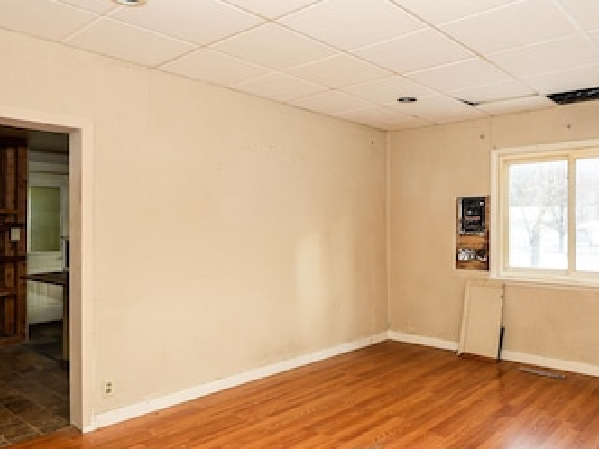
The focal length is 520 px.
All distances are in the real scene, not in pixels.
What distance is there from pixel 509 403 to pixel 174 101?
151 inches

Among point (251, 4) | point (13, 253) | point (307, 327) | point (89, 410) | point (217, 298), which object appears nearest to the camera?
point (251, 4)

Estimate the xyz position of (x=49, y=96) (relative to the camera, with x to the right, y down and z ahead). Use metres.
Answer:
(-1.70, -0.85, 3.79)

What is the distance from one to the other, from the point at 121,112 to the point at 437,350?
4357mm

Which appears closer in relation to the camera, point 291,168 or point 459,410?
point 459,410

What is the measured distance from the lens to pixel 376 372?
524 cm

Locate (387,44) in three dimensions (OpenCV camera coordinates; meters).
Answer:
(0.62, -1.24, 3.73)

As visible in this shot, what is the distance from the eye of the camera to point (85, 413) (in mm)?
3772

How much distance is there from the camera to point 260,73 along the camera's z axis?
447 cm

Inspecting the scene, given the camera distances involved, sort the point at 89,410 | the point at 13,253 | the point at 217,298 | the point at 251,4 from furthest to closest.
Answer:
the point at 13,253, the point at 217,298, the point at 89,410, the point at 251,4

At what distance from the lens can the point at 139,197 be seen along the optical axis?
13.9 feet

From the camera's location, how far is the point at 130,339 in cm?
411

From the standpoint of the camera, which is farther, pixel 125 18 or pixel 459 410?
pixel 459 410

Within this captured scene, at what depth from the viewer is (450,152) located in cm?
624

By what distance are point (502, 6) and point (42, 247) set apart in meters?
8.45

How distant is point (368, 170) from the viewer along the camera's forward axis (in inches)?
259

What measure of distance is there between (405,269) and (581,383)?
2548 millimetres

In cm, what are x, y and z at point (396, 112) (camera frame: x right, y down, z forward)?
(109, -121, 582)

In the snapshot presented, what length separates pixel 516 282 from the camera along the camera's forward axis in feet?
18.4

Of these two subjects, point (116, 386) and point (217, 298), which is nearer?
point (116, 386)

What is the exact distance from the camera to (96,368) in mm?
3882

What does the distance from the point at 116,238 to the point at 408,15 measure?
103 inches

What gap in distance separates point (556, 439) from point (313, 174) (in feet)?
11.8
